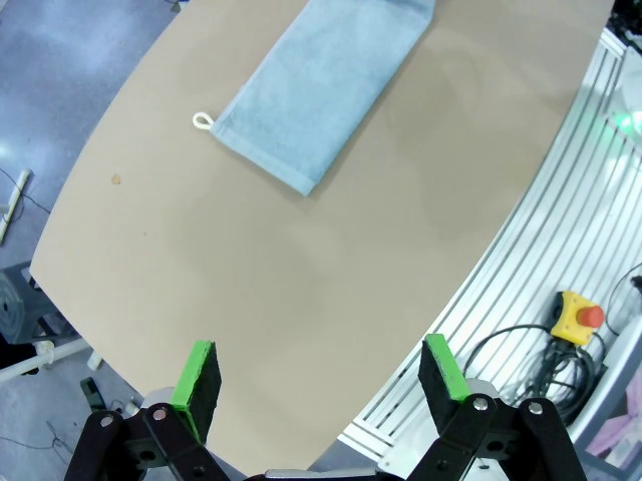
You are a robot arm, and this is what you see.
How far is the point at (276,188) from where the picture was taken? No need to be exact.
roughly 47 cm
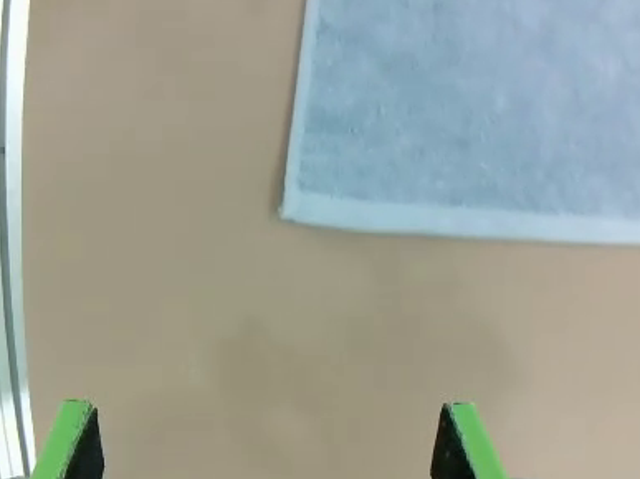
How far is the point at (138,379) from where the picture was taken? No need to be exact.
roughly 33 cm
